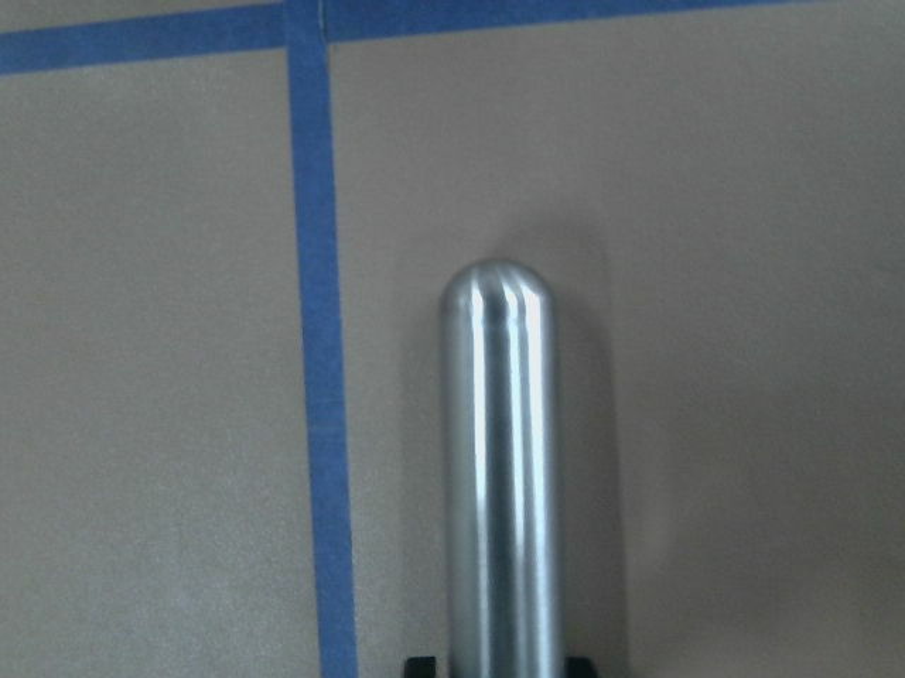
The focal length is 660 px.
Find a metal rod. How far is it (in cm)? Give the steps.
Pixel: (498, 304)
Endpoints: (447, 470), (554, 468)
Apparent size = √((554 - 447)² + (470 - 468)²) = 107 px
Physical size ≈ 2.2 cm
Distance = focal length × physical size / apparent size = 660 × 2.2 / 107 = 13.6 cm
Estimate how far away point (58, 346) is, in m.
0.170
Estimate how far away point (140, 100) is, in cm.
15.7
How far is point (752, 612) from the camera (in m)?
0.146
